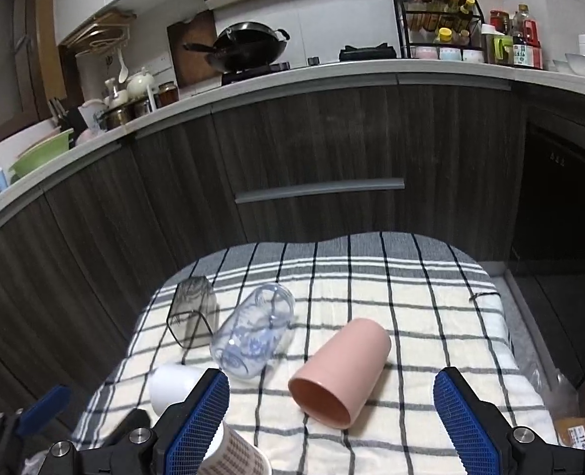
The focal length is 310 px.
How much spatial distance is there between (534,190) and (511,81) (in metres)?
0.357

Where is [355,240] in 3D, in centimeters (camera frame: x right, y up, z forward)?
(11.8, -0.5, 57.7)

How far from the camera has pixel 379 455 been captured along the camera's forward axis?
0.749 feet

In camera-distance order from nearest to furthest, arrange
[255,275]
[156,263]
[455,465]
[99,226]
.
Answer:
[455,465] → [255,275] → [99,226] → [156,263]

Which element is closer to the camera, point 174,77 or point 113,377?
point 113,377

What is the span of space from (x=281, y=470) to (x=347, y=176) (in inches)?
35.41

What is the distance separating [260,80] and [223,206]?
0.492 meters

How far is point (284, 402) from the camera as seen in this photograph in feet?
1.019

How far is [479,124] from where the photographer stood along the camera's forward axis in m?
0.797

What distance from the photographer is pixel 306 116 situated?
3.041 feet

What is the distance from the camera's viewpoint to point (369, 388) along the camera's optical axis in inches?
10.39

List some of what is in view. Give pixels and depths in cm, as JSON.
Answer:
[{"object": "patterned paper cup", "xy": [236, 472], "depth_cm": 19.6}, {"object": "white cup", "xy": [171, 386], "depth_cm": 28.1}]

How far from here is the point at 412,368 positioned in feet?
1.018

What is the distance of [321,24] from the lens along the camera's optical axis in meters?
1.212

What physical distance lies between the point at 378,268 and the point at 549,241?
1.956 feet

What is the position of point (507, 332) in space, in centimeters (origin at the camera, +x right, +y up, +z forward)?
(28.6, -11.8, 32.5)

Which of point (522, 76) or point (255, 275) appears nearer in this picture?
point (255, 275)

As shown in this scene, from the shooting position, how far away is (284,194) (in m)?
1.080
